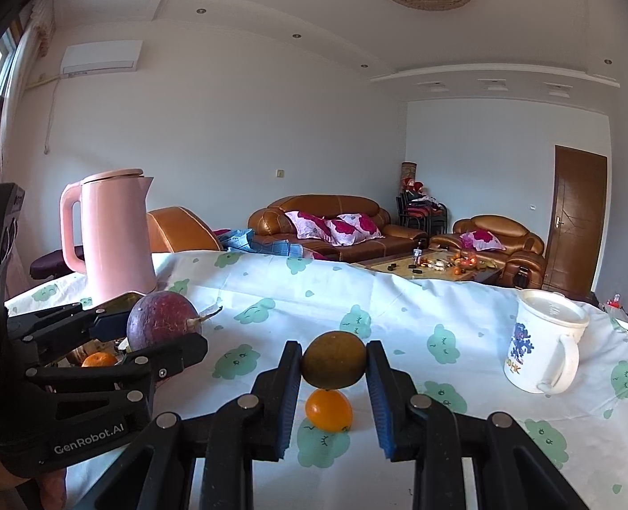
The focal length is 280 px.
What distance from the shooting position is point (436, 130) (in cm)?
390.3

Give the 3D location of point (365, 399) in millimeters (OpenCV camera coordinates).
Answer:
(46, 132, 222)

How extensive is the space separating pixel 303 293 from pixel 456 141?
173.97 inches

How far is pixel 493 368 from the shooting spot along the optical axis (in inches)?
10.03

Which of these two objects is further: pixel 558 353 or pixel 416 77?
pixel 416 77

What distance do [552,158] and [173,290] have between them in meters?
4.456

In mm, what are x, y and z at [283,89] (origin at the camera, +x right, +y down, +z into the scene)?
(-374, -1937, 2763)

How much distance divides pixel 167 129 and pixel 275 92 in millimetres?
1301

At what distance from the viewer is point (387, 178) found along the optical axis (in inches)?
164.54

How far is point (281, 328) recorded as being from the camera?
0.350 metres

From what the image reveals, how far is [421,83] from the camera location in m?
3.370

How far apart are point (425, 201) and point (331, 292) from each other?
397.7cm

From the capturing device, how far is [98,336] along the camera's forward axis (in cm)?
13.0

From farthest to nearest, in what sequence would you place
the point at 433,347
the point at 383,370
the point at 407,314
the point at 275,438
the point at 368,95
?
the point at 368,95
the point at 407,314
the point at 433,347
the point at 383,370
the point at 275,438

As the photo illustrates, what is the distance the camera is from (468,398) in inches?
8.25

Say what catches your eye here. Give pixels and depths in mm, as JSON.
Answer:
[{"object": "table", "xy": [417, 310], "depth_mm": 350}, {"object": "small brown-green fruit", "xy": [333, 359], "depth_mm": 103}, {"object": "orange kumquat", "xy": [329, 411], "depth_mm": 183}]

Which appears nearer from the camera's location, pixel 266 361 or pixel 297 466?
pixel 297 466

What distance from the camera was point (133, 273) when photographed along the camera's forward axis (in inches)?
15.16
